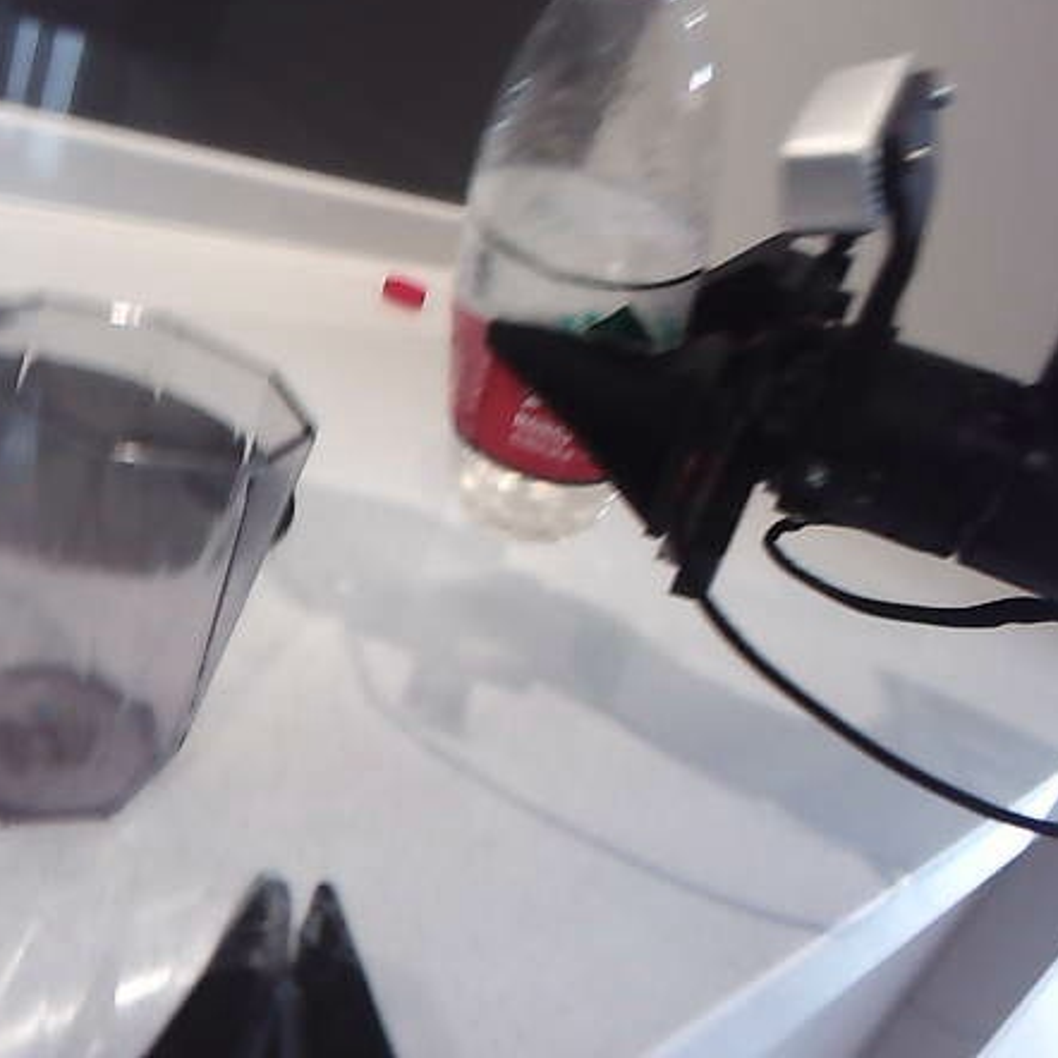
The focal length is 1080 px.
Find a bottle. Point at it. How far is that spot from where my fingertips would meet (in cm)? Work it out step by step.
Where the fingertips would meet: at (297, 921), depth ≈ 9.5 cm
Bottle: at (592, 173), depth ≈ 30.9 cm
Ahead = object depth - fingertip depth = 30.9 - 9.5 = 21.4 cm
Right of the fingertips ≈ 6.3 cm
Down from the fingertips ≈ -12.7 cm
Total distance = √(ahead² + right² + down²) = √(21.4² + 6.3² + (-12.7)²) = 25.7 cm
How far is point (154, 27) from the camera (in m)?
0.70
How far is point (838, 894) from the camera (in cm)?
34.2
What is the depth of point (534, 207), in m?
0.32
